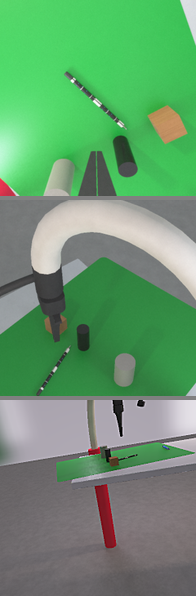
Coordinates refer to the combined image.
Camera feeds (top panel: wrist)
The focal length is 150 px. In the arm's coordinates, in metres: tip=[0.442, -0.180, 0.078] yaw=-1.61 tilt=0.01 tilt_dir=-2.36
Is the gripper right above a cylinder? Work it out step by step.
Cylinder: pixel (124, 157)
Spot straight below the gripper: (94, 108)
Offset right in the picture ≈ 0.042 m
Offset up in the picture ≈ -0.054 m
Picture right, in the arm's axes = (cos(yaw), sin(yaw)) = (cos(-1.61), sin(-1.61)) = (-0.039, -0.999)
Picture up, in the arm's axes = (-sin(yaw), cos(yaw)) = (0.999, -0.039)
Move = offset right × picture right + offset up × picture up = 0.042 × (-0.039, -0.999) + (-0.054) × (0.999, -0.039) = (-0.056, -0.040) m
New position = tip + move = (0.442, -0.180) + (-0.056, -0.040) = (0.386, -0.220) m
Length of the move = √((-0.056)² + (-0.040)²) = 0.069 m
Lined up (within 0.02 m)? 0.069 ≥ 0.02, so no
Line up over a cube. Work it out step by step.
Cube: pixel (167, 124)
Spot straight below the gripper: (94, 108)
Offset right in the picture ≈ 0.109 m
Offset up in the picture ≈ -0.012 m
Picture right, in the arm's axes = (cos(yaw), sin(yaw)) = (cos(-1.61), sin(-1.61)) = (-0.039, -0.999)
Picture up, in the arm's axes = (-sin(yaw), cos(yaw)) = (0.999, -0.039)
Move = offset right × picture right + offset up × picture up = 0.109 × (-0.039, -0.999) + (-0.012) × (0.999, -0.039) = (-0.016, -0.108) m
New position = tip + move = (0.442, -0.180) + (-0.016, -0.108) = (0.426, -0.288) m
Length of the move = √((-0.016)² + (-0.108)²) = 0.109 m
Lined up to begin with (within 0.02 m)? 0.109 ≥ 0.02, so no
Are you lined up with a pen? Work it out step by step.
Pen: pixel (94, 99)
Spot straight below the gripper: (94, 108)
Offset right in the picture ≈ -0.001 m
Offset up in the picture ≈ 0.019 m
Picture right, in the arm's axes = (cos(yaw), sin(yaw)) = (cos(-1.61), sin(-1.61)) = (-0.039, -0.999)
Picture up, in the arm's axes = (-sin(yaw), cos(yaw)) = (0.999, -0.039)
Move = offset right × picture right + offset up × picture up = -0.001 × (-0.039, -0.999) + 0.019 × (0.999, -0.039) = (0.019, 0.000) m
New position = tip + move = (0.442, -0.180) + (0.019, 0.000) = (0.461, -0.180) m
Length of the move = √(0.019² + 0.000²) = 0.019 m
Lined up (within 0.02 m)? 0.019 < 0.02, so yes
